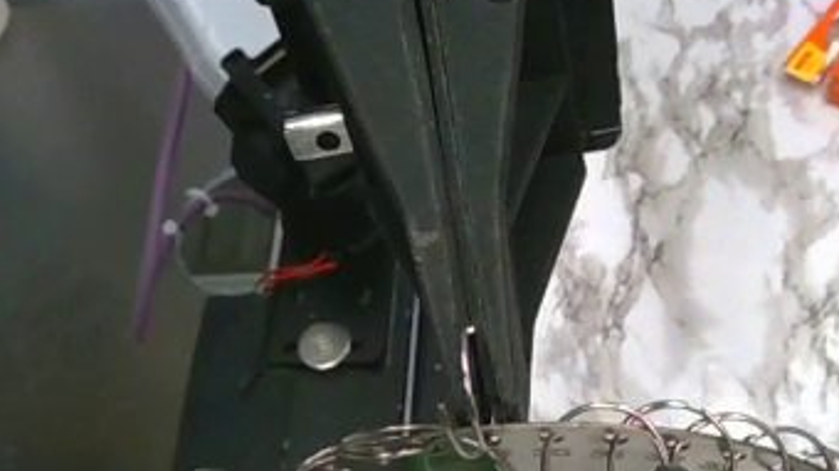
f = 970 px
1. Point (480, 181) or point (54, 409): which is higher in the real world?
Point (480, 181) is higher.
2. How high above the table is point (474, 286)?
It's 32.4 cm up.
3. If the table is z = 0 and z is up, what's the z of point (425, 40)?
Its height is 34.5 cm.
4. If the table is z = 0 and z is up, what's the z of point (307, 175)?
Its height is 10.0 cm.
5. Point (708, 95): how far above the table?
Its height is 0.0 cm.
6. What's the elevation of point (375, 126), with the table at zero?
Its height is 33.9 cm.
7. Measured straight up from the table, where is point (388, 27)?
Its height is 34.9 cm.
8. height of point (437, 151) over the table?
Its height is 33.5 cm.
